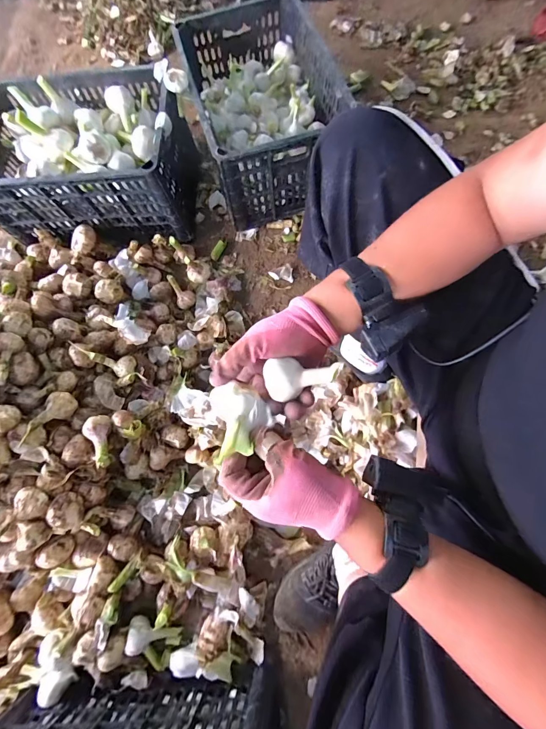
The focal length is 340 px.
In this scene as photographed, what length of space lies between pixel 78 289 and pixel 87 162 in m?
0.267

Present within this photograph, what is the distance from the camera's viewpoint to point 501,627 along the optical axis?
26.7cm

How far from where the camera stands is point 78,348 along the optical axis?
63.5 cm

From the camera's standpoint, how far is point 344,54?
0.932 m

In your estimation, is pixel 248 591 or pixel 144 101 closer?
pixel 248 591

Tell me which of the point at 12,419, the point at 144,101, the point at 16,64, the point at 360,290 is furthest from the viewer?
the point at 16,64

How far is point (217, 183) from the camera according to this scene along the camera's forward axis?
0.866 metres

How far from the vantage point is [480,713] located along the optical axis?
0.293 metres

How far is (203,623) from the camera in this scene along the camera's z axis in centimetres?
62.5

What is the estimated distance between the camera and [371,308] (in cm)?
33.9

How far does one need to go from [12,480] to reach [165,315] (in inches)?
15.63

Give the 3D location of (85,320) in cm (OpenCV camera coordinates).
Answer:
(-38.0, -9.6, 68.6)

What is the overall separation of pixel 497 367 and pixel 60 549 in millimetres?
719

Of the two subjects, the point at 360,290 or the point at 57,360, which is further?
the point at 57,360

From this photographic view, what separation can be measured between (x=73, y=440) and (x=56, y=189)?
1.603 ft

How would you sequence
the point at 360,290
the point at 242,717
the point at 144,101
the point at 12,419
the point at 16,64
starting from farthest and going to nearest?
1. the point at 16,64
2. the point at 144,101
3. the point at 12,419
4. the point at 242,717
5. the point at 360,290

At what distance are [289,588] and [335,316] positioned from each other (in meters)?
0.505

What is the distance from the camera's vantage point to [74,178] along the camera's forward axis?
615 millimetres

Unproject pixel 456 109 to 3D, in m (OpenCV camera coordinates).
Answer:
(0.511, -0.714, 0.876)

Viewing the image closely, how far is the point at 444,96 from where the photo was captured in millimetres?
892

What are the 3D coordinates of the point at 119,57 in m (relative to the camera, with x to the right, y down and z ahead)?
(-0.464, -0.936, 0.958)

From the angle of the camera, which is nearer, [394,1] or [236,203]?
[236,203]

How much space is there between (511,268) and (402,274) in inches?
6.89
